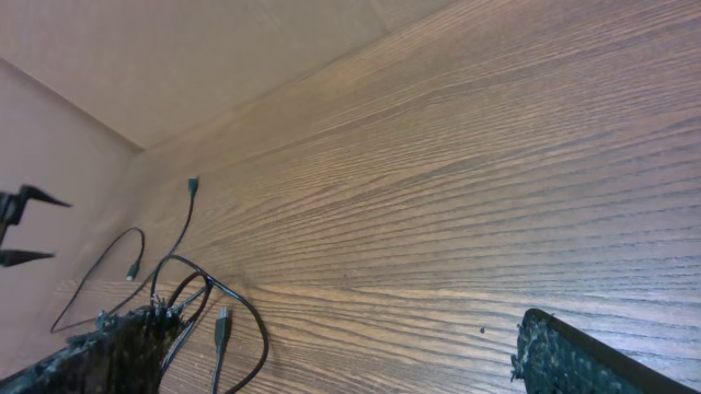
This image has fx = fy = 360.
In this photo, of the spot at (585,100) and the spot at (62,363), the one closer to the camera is the spot at (62,363).
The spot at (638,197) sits 0.224 m from the camera.
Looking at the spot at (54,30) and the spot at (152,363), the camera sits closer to the spot at (152,363).
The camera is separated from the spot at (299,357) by 0.320 m.
